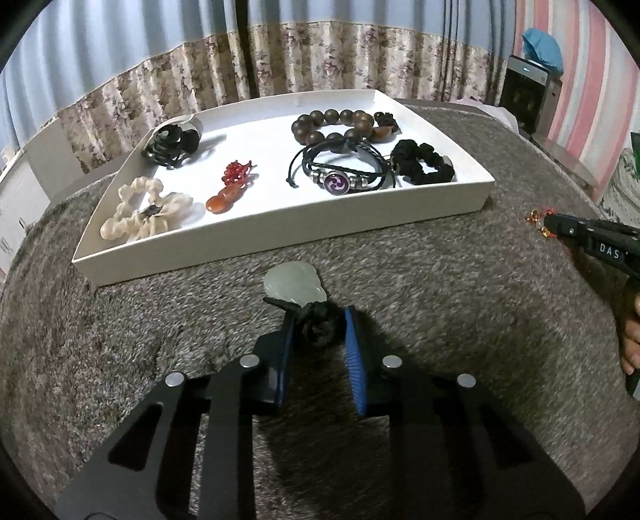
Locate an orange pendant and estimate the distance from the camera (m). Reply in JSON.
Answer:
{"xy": [225, 196], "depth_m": 0.183}

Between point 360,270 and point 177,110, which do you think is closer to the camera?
point 360,270

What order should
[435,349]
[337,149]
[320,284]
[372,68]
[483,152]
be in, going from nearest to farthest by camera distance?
[435,349] → [320,284] → [337,149] → [483,152] → [372,68]

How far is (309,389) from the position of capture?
0.341ft

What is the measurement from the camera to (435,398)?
0.061m

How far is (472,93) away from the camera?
1.248 m

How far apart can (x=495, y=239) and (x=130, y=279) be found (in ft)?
0.914

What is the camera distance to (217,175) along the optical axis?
0.705 feet

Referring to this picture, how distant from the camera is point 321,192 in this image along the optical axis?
0.191m

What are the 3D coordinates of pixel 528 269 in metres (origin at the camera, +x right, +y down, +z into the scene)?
(0.161, 0.010, 0.140)

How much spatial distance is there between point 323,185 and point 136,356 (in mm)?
184

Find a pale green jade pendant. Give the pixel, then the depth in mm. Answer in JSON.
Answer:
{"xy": [294, 281], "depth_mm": 136}

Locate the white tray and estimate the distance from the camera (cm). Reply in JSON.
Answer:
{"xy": [279, 244], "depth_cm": 15.3}

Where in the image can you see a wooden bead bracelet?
[340, 126]

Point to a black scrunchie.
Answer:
[421,166]

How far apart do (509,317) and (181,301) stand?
0.675 feet

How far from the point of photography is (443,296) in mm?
133

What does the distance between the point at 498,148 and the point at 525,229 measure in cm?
18.5

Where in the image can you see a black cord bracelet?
(343, 173)

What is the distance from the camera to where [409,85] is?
1.261 metres

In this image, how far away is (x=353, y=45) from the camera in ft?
3.385

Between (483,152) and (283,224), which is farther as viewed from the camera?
(483,152)

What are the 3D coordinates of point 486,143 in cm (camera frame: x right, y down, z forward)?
(24.5, -16.5, 27.6)
